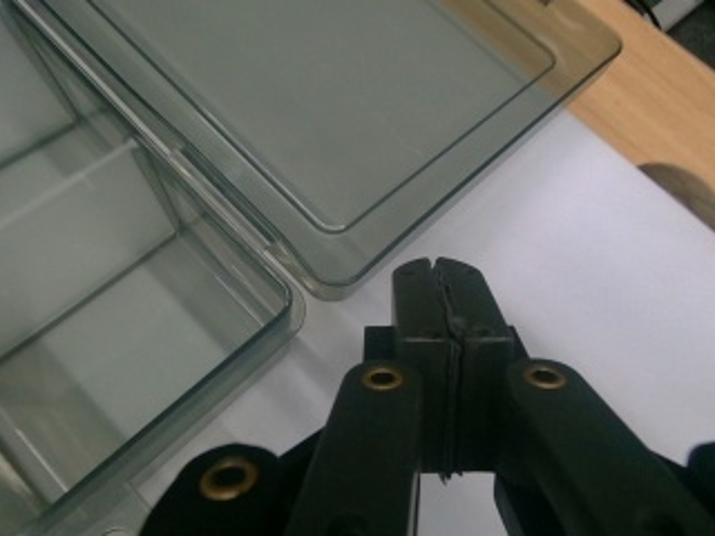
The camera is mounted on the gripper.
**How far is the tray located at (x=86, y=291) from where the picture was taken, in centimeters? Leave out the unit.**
13.1

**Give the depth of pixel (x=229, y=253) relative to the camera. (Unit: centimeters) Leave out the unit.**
14.0

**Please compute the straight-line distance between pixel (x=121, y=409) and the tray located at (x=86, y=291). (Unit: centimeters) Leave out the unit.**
3.2

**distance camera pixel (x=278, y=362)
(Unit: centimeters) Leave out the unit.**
13.2

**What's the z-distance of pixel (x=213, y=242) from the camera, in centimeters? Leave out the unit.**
14.0

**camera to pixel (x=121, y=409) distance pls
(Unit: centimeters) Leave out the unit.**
12.5

